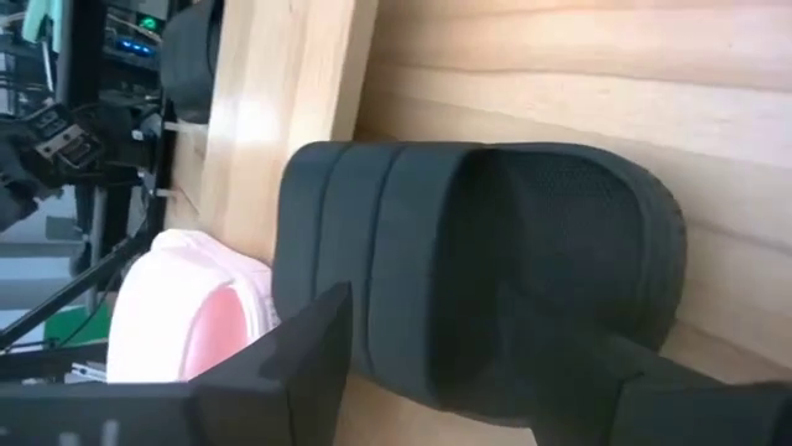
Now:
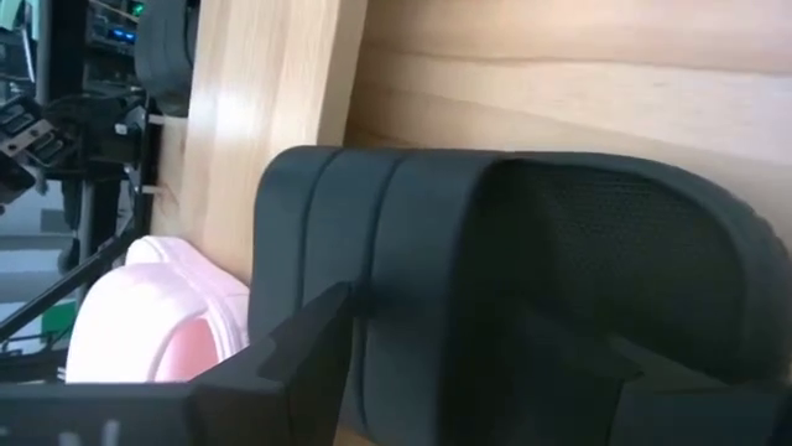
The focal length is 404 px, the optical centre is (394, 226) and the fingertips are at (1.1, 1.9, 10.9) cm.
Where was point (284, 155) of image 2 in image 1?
[302, 150]
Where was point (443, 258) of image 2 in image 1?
[430, 239]
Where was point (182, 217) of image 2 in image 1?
[202, 215]
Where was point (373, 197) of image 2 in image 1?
[376, 184]
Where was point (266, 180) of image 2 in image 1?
[288, 172]
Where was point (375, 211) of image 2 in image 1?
[378, 196]
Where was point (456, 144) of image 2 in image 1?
[447, 138]
